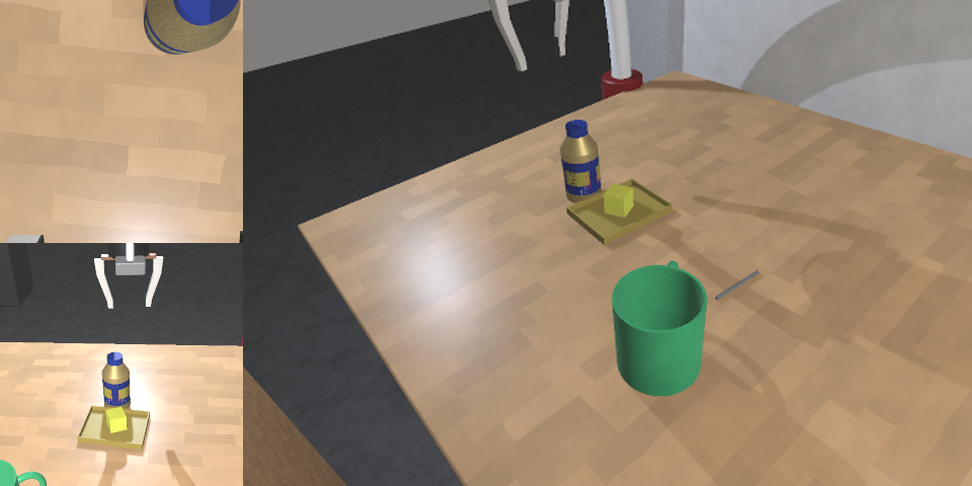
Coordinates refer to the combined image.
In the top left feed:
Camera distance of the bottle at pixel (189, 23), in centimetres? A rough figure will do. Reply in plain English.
The estimated depth of the bottle at pixel (189, 23) from the camera is 15 cm.
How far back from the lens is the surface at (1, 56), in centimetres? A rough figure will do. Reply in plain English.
The camera sees the surface at (1, 56) at a depth of 26 cm.
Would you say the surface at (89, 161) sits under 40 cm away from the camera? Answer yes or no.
yes
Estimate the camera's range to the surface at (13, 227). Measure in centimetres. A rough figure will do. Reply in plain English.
The surface at (13, 227) is at a depth of 29 cm.
